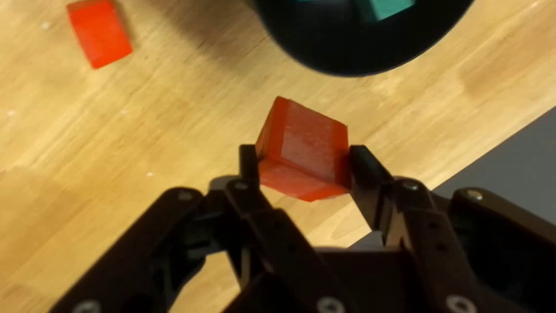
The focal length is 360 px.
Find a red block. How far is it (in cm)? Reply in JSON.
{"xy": [302, 146], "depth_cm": 15.8}
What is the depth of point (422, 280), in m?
0.07
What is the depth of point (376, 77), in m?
0.35
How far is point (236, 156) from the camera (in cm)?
36.7
